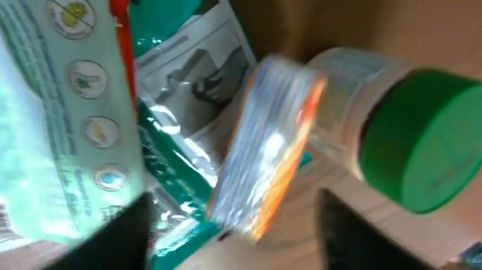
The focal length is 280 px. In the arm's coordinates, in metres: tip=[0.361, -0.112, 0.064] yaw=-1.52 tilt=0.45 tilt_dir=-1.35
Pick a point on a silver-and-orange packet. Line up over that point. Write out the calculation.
Silver-and-orange packet: pixel (265, 148)
Going straight down, the gripper lands at: (181, 142)
Error right in the picture ≈ 0.025 m
Error up in the picture ≈ 0.011 m, after correcting for the viewing angle (in raw pixels, the point is below the landing spot)
Picture right, in the arm's axes = (cos(yaw), sin(yaw)) = (cos(-1.52), sin(-1.52)) = (0.051, -0.999)
Picture up, in the arm's axes = (-sin(yaw), cos(yaw)) = (0.999, 0.051)
Move = error right · picture right + error up · picture up = 0.025 · (0.051, -0.999) + 0.011 · (0.999, 0.051) = (0.012, -0.024) m
Target = tip + move = (0.361, -0.112) + (0.012, -0.024) = (0.373, -0.136) m
Distance to move = √(0.012² + (-0.024)²) = 0.027 m
Lined up already (within 0.02 m)? 0.027 ≥ 0.02, so no
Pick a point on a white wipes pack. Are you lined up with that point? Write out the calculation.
White wipes pack: pixel (35, 106)
Going straight down, the gripper lands at: (181, 142)
Error right in the picture ≈ -0.054 m
Error up in the picture ≈ 0.037 m
Picture right, in the arm's axes = (cos(yaw), sin(yaw)) = (cos(-1.52), sin(-1.52)) = (0.051, -0.999)
Picture up, in the arm's axes = (-sin(yaw), cos(yaw)) = (0.999, 0.051)
Move = error right · picture right + error up · picture up = -0.054 · (0.051, -0.999) + 0.037 · (0.999, 0.051) = (0.034, 0.056) m
Target = tip + move = (0.361, -0.112) + (0.034, 0.056) = (0.395, -0.056) m
Distance to move = √(0.034² + 0.056²) = 0.066 m
Lined up (within 0.02 m)? 0.066 ≥ 0.02, so no
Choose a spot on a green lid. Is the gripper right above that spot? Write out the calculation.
Green lid: pixel (425, 139)
Going straight down, the gripper lands at: (181, 142)
Error right in the picture ≈ 0.081 m
Error up in the picture ≈ 0.017 m
Picture right, in the arm's axes = (cos(yaw), sin(yaw)) = (cos(-1.52), sin(-1.52)) = (0.051, -0.999)
Picture up, in the arm's axes = (-sin(yaw), cos(yaw)) = (0.999, 0.051)
Move = error right · picture right + error up · picture up = 0.081 · (0.051, -0.999) + 0.017 · (0.999, 0.051) = (0.021, -0.080) m
Target = tip + move = (0.361, -0.112) + (0.021, -0.080) = (0.382, -0.192) m
Distance to move = √(0.021² + (-0.080)²) = 0.083 m
Lined up (within 0.02 m)? 0.083 ≥ 0.02, so no
